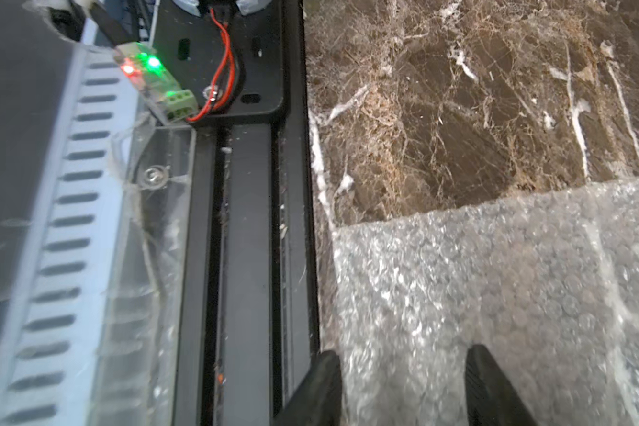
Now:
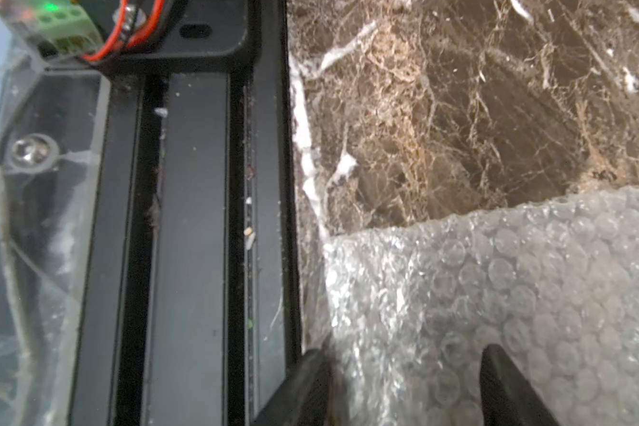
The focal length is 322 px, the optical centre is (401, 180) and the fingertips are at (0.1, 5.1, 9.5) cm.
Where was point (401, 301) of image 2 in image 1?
[382, 267]
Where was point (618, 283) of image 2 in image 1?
[529, 258]
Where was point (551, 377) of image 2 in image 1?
[479, 315]
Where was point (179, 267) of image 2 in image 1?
[240, 247]
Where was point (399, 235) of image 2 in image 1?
[381, 226]
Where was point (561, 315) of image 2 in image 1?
[487, 277]
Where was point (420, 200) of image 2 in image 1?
[396, 204]
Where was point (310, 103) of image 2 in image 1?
[323, 142]
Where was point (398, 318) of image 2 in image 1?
[380, 277]
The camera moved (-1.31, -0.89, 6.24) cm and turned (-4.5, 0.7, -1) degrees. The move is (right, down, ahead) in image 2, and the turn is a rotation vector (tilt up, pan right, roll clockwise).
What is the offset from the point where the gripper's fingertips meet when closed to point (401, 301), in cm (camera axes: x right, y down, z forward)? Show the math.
Match in image 1: (382, 267)
Lens distortion: small
With the camera's turn undone = (382, 267) rotated by (4.5, -0.7, 1) degrees = (377, 240)
Shift in y = 240 - 301 = -61 px
Pixels from centre = 240 - 180 = 60 px
Depth = (focal length × move down - pixels from centre × move ahead) / shift = (322 × (-0.89) - 60 × 6.24) / (-61) = (-286.58 - 374.4) / (-61) = -660.98 / (-61) = 10.8 cm
Right of the camera ≈ 0.0 cm
Down from the camera ≈ 3.8 cm
From the fingertips = (right, down, depth) - fingertips = (0.0, 3.8, 10.8) - (0.1, 5.1, 9.5) = (-0.1, -1.3, 1.3) cm
Would the fingertips close on that exact spot? no
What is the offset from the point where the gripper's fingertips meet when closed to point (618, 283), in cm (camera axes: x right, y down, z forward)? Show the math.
Match in image 1: (529, 258)
Lens distortion: small
With the camera's turn undone = (529, 258) rotated by (4.5, -0.7, 1) degrees = (521, 234)
Shift in x = 521 - 618 = -97 px
Pixels from centre = 521 - 401 = 120 px
Depth = (focal length × move right - pixels from centre × move ahead) / shift = (322 × (-1.31) - 120 × 6.24) / (-97) = (-421.82 - 748.8) / (-97) = -1170.62 / (-97) = 12.1 cm
Right of the camera ≈ 8.2 cm
Down from the camera ≈ 3.6 cm
From the fingertips = (right, down, depth) - fingertips = (8.2, 3.6, 12.1) - (0.1, 5.1, 9.5) = (8.1, -1.5, 2.6) cm
Would the fingertips close on that exact spot? no
